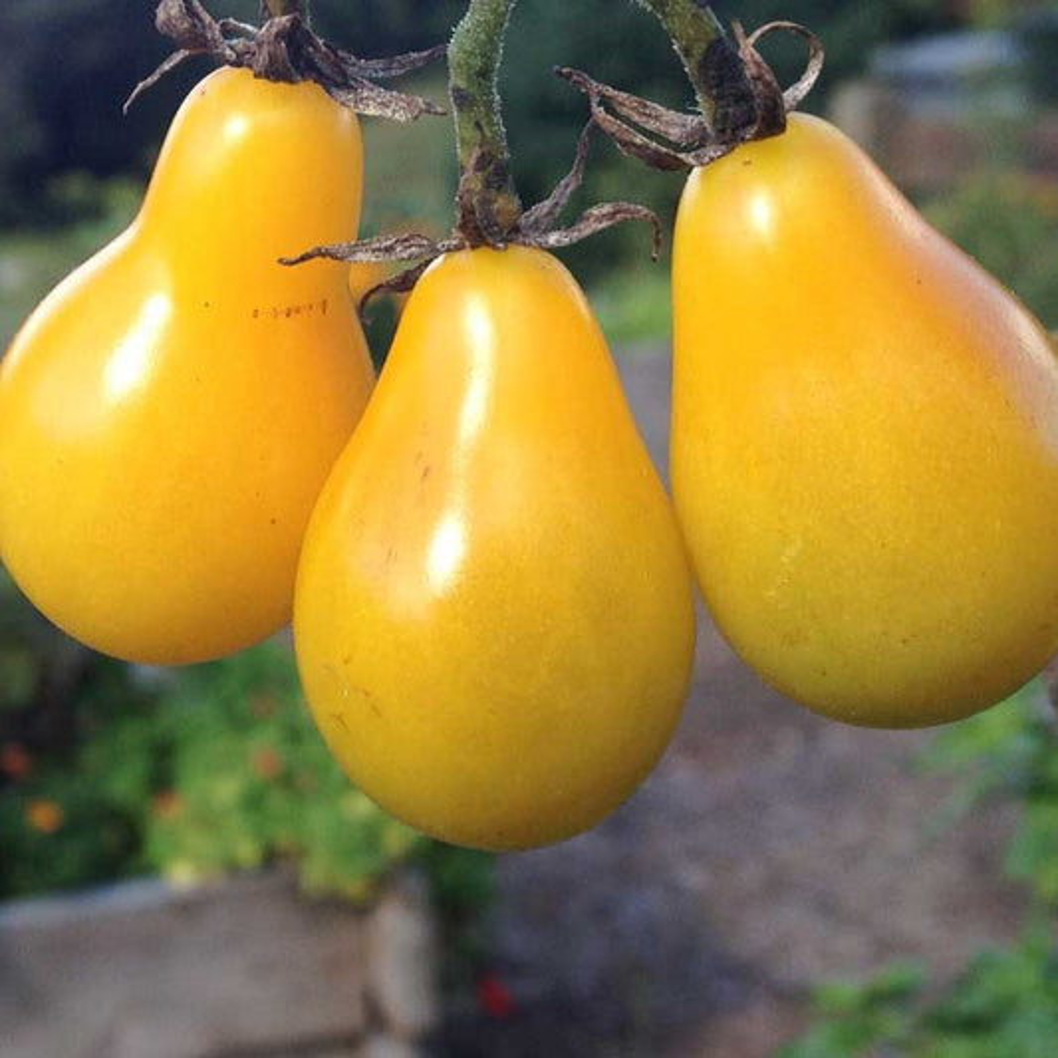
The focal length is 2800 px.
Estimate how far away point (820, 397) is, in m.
0.21
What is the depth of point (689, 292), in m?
0.22
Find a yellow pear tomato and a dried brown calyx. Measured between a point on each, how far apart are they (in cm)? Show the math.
Yellow pear tomato: pixel (497, 568), depth ≈ 21.6 cm
Dried brown calyx: pixel (489, 229), depth ≈ 22.3 cm
Difference in the image plane ≈ 2.7 cm
Depth difference = 22.3 − 21.6 = 0.7 cm
Straight-line distance = √(difference in the image plane² + depth difference²) = √(2.7² + 0.7²) = 2.8 cm
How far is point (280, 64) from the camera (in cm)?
23.0
